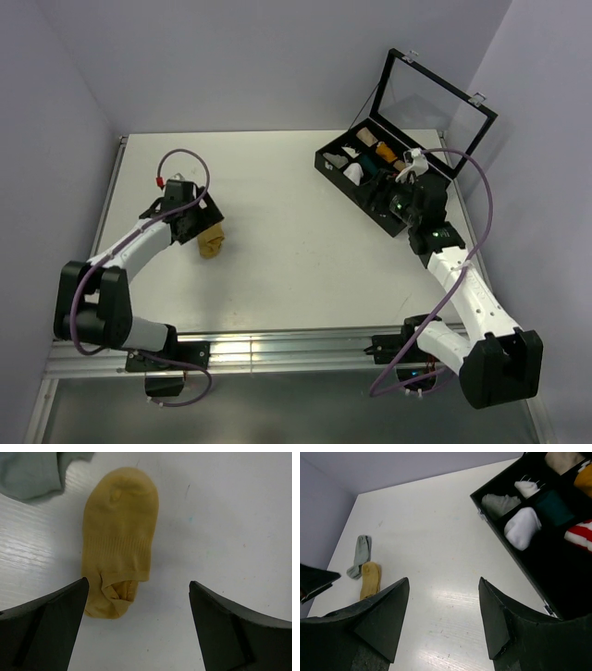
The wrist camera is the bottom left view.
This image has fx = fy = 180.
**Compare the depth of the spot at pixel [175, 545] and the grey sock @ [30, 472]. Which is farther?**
the spot at pixel [175, 545]

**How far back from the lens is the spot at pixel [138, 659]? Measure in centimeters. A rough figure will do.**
26cm

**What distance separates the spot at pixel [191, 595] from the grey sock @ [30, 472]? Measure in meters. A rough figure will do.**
0.16m

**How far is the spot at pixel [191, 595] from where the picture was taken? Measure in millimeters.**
143mm

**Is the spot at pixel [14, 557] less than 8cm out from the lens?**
no

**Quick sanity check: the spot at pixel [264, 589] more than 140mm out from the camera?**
yes

